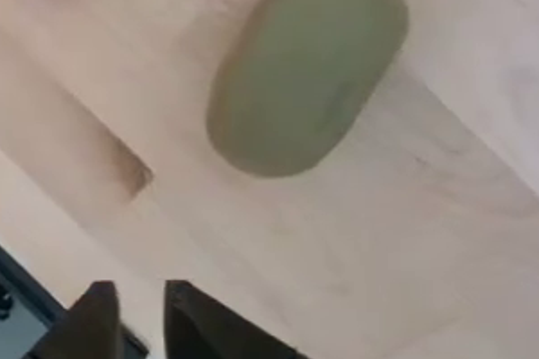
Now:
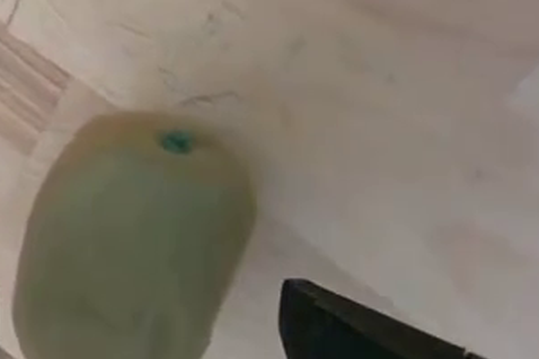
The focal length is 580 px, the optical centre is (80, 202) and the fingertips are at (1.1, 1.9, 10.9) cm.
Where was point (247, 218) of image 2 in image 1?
[401, 38]
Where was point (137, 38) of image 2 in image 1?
out of view
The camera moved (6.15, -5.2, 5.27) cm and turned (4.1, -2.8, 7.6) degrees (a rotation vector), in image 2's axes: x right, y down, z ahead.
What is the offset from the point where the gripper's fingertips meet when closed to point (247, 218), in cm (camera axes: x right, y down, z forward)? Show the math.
Match in image 1: (401, 38)
Lens distortion: small
With the camera's turn undone = (401, 38) rotated by (-4.1, 2.8, -7.6) degrees = (410, 35)
Parallax in y = 35 - 218 = -183 px
Pixels from centre = 35 - 202 = -167 px
Depth = (focal length * move down - pixels from centre * move ahead) / parallax = (580 * (-5.2) - (-167) * 5.27) / (-183) = (-3016 - (-880.09)) / (-183) = -2135.91 / (-183) = 11.7 cm
Right of the camera = (x - centre x) * depth / focal length = (247 - 80) * 11.7 / 580 = 3.4 cm
Down from the camera = (y - centre y) * depth / focal length = (218 - 202) * 11.7 / 580 = 0.3 cm
From the fingertips = (right, down, depth) - fingertips = (3.4, 0.3, 11.7) - (1.1, 1.9, 10.9) = (2.3, -1.6, 0.8) cm
Between the fingers? maybe
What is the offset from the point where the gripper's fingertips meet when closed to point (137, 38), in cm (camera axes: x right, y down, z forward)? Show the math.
Match in image 1: out of view, so can't triangulate
Depth by eye: about 12.9 cm
Right of the camera = (x - centre x) * depth / focal length = (137 - 80) * 12.9 / 580 = 1.3 cm
Down from the camera = (y - centre y) * depth / focal length = (38 - 202) * 12.9 / 580 = -3.6 cm
From the fingertips = (right, down, depth) - fingertips = (1.3, -3.6, 12.9) - (1.1, 1.9, 10.9) = (0.2, -5.5, 2.0) cm
Between the fingers? no
